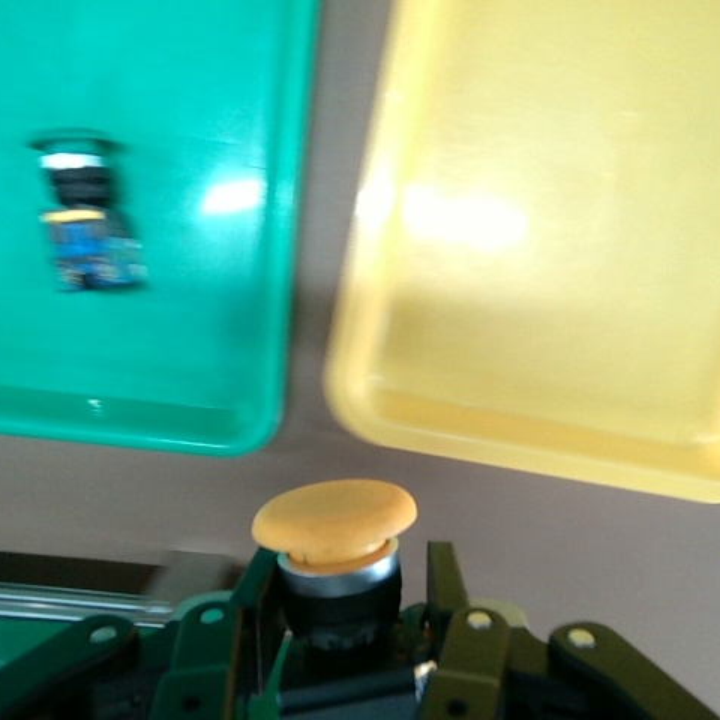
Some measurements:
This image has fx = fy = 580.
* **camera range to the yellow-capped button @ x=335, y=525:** 5.4 inches
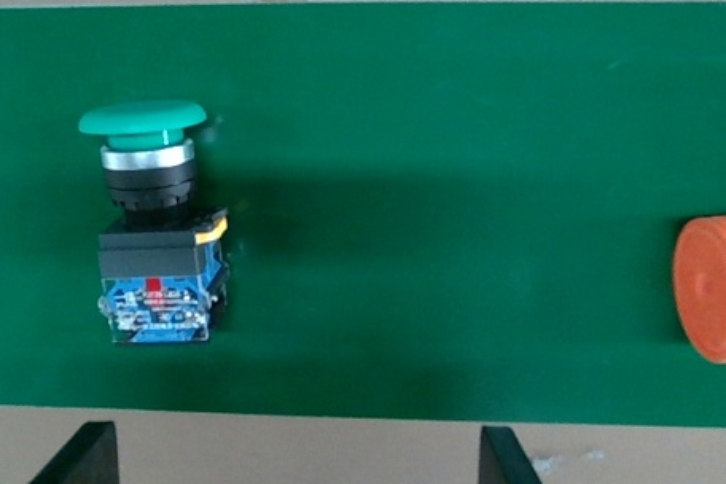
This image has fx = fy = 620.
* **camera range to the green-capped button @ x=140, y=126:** 7.6 inches
